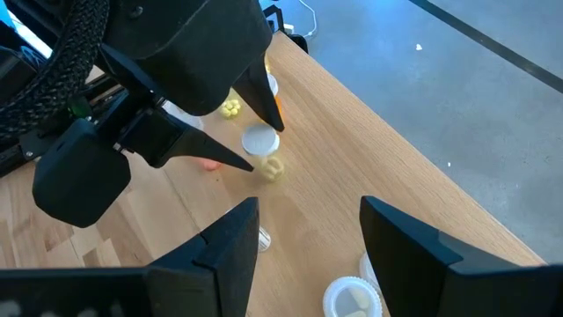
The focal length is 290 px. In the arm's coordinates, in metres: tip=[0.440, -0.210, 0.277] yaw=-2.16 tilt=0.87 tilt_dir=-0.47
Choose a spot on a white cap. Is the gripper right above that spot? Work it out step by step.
White cap: pixel (260, 137)
Spot straight below the gripper: (324, 262)
Offset right in the picture ~ -0.039 m
Offset up in the picture ~ 0.076 m
Picture right, in the arm's axes = (cos(yaw), sin(yaw)) = (cos(-2.16), sin(-2.16)) = (-0.556, -0.831)
Picture up, in the arm's axes = (-sin(yaw), cos(yaw)) = (0.831, -0.556)
Move = offset right * picture right + offset up * picture up = -0.039 * (-0.556, -0.831) + 0.076 * (0.831, -0.556) = (0.085, -0.010) m
Goal = tip + move = (0.440, -0.210) + (0.085, -0.010) = (0.525, -0.220) m
Distance to move = sqrt(0.085**2 + (-0.010)**2) = 0.086 m
Lined up (within 0.02 m)? 0.086 >= 0.02, so no
